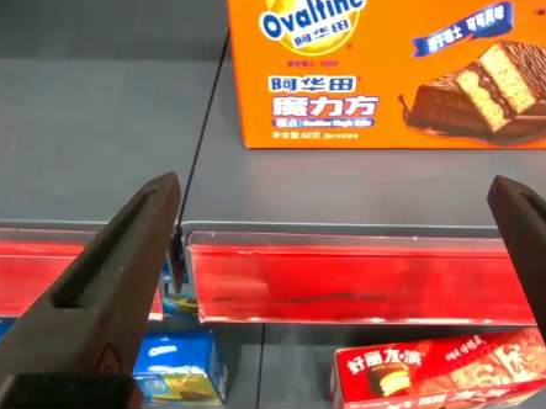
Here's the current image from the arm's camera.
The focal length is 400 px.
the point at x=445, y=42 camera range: 16.7 cm
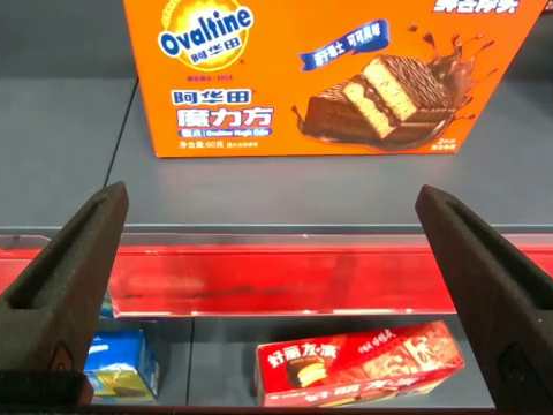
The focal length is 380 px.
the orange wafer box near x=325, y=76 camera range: 18.9 cm
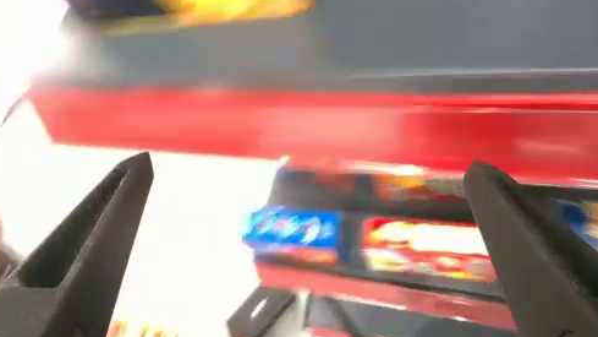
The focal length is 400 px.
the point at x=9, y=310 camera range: 6.9 cm
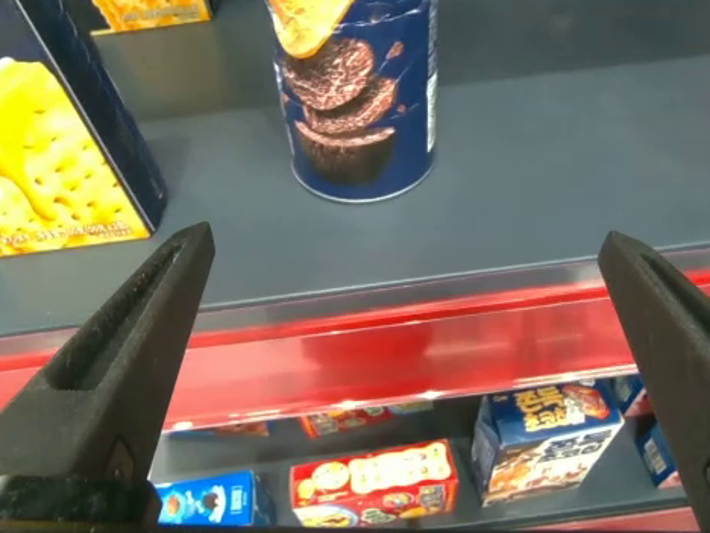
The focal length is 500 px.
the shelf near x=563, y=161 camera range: 22.0 cm
